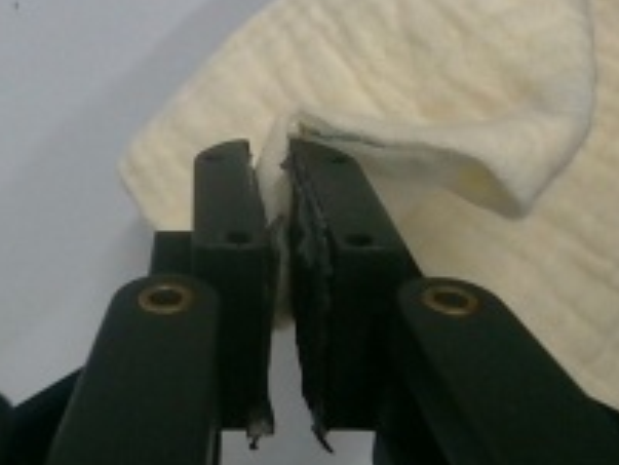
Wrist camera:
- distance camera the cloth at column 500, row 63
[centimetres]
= 15.3
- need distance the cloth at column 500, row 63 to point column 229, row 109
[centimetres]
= 6.2
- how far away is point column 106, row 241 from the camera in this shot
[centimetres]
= 18.3
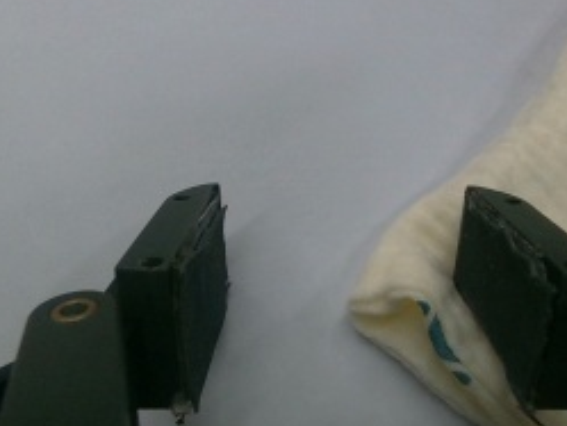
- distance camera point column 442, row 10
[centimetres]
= 15.4
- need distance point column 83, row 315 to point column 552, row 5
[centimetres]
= 16.4
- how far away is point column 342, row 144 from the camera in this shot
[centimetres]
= 12.8
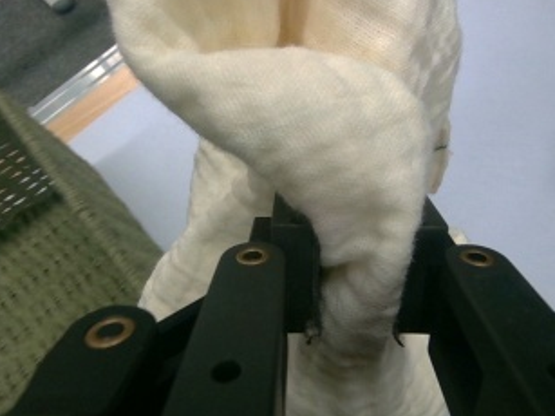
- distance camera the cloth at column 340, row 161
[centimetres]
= 7.2
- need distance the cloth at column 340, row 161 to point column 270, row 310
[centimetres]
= 2.9
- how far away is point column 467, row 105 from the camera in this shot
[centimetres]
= 34.4
